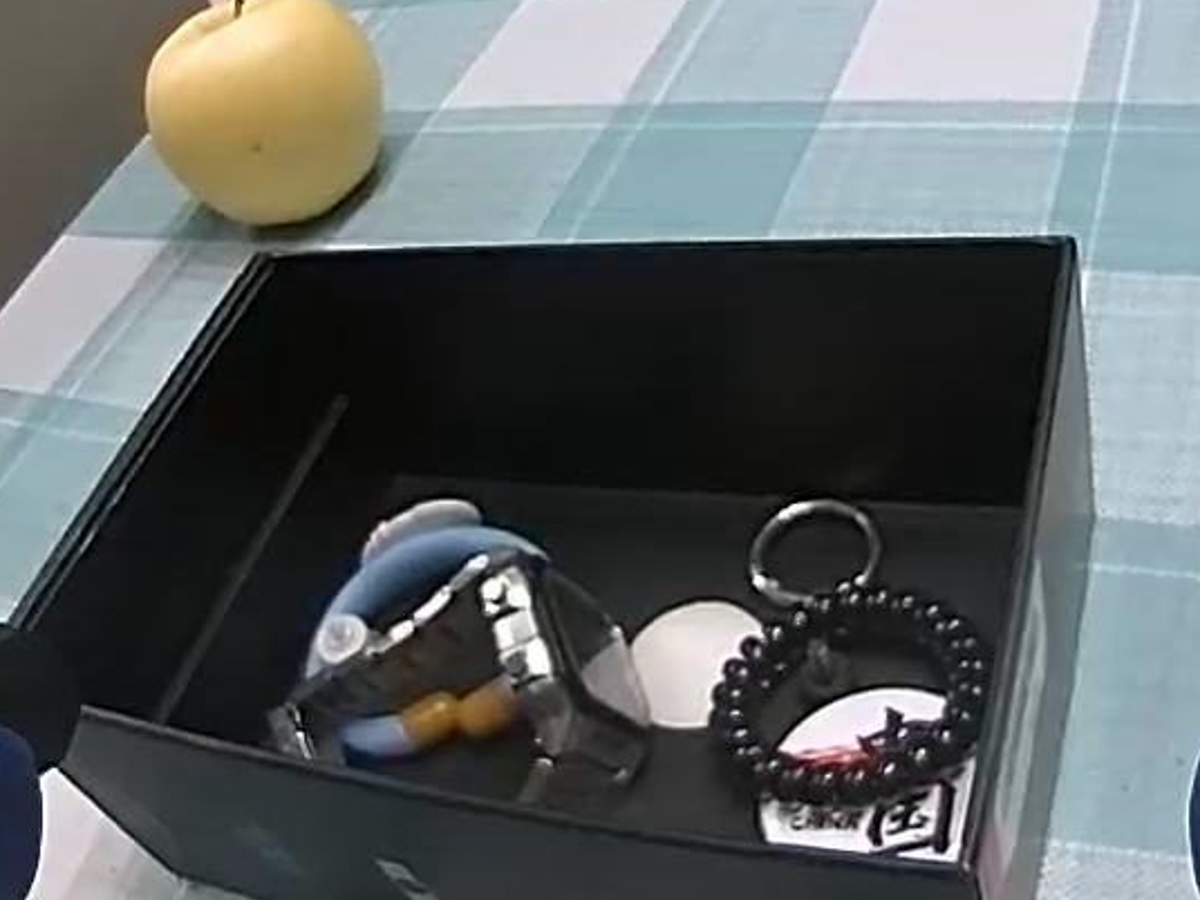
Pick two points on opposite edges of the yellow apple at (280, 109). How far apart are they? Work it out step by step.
Real size ≈ 7.5 cm
Edge pixels: (144, 109), (383, 109)
Size in pixels = 383 − 144 = 239 px
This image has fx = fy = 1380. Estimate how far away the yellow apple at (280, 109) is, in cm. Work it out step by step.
Distance from the camera = focal length × real size / size in pixels = 1380 × 7.5 / 239 = 43.3 cm
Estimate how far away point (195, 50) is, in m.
0.41
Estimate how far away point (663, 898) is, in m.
0.18
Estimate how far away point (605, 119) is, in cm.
43.6
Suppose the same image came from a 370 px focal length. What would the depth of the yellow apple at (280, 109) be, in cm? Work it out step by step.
Distance from the camera = focal length × real size / size in pixels = 370 × 7.5 / 239 = 11.6 cm
